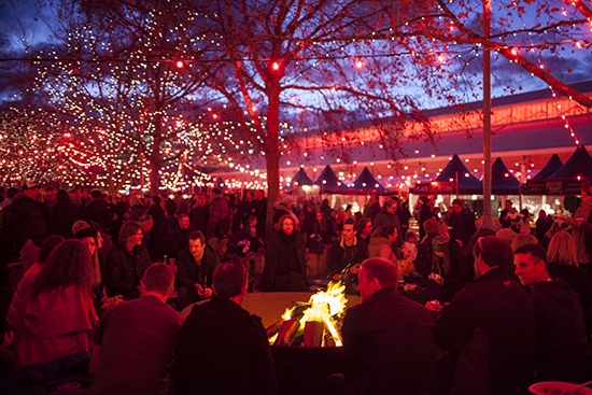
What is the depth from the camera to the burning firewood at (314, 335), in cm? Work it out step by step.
Edge pixels: (313, 320), (313, 347)
Physical span across the line of sight: about 23.8 cm
Span in the image = 347 - 320 = 27 px
Focal length: about 440 px
Distance from the camera = focal length * physical span / span in the image = 440 * 23.8 / 27 = 387.9 cm
